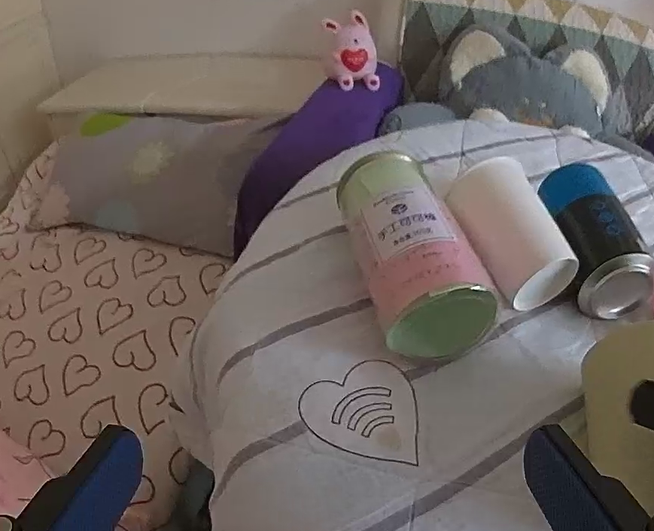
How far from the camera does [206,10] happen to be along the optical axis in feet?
4.247

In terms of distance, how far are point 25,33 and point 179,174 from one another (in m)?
1.185

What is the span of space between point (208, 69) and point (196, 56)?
16.8cm

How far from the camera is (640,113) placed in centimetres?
87.2

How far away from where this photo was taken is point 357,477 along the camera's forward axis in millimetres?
208

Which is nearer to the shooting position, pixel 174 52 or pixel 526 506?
pixel 526 506

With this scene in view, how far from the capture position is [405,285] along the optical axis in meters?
0.232

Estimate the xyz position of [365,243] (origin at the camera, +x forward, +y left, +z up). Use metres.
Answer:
(0.270, -0.022, 0.013)

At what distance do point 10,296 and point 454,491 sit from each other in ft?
3.413

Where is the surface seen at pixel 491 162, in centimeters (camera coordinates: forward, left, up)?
(29.3, -10.9, 7.0)

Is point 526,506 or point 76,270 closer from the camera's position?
point 526,506

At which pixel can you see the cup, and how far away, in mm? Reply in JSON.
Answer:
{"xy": [644, 353], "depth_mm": 184}

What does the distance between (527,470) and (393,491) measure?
11.6 cm

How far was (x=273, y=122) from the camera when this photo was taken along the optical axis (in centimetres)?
101.3

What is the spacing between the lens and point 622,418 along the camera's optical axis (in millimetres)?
180

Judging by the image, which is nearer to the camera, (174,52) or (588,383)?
(588,383)

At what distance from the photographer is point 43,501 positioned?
0.226ft

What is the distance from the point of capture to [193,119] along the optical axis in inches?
44.21
